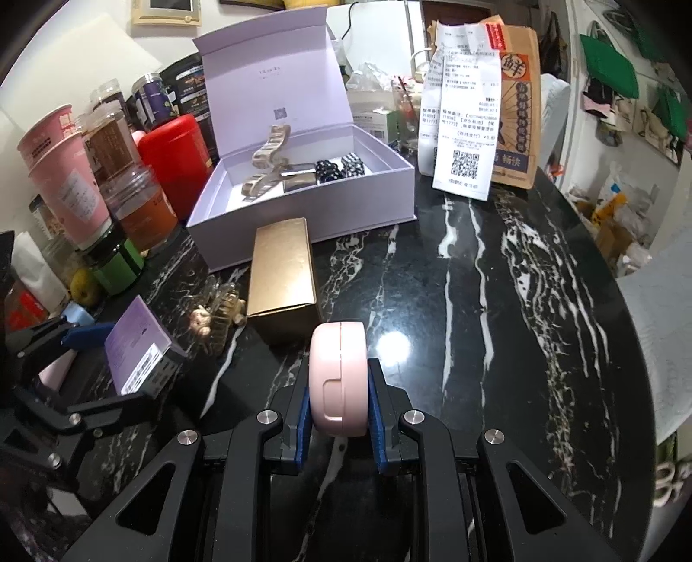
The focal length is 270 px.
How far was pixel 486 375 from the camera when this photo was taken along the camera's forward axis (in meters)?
0.148

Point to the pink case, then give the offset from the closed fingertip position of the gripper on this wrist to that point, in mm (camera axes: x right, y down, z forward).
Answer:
[338,376], offset (-2, -9, -42)

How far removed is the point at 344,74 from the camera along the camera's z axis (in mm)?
505

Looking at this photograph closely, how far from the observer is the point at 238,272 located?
0.812 ft

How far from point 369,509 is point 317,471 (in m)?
0.037

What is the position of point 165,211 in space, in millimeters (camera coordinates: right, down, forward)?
(-239, -114, 293)

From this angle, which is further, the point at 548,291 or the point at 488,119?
the point at 488,119

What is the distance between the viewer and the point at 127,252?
0.251 meters

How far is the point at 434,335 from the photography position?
0.174 m

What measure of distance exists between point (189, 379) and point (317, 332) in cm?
13.8

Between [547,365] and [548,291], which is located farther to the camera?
[548,291]

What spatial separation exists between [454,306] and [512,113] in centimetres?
26.9

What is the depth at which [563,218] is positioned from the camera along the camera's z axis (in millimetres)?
244

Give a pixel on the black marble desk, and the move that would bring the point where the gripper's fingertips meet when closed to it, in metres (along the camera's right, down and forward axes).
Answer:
(498, 346), offset (0.107, -0.001, 0.030)

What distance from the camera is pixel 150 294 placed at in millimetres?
250

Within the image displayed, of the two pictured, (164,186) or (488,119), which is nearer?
(488,119)

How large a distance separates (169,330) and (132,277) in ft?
0.428

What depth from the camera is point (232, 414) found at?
0.154m

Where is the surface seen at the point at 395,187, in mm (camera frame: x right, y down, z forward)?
(51, -101, 233)
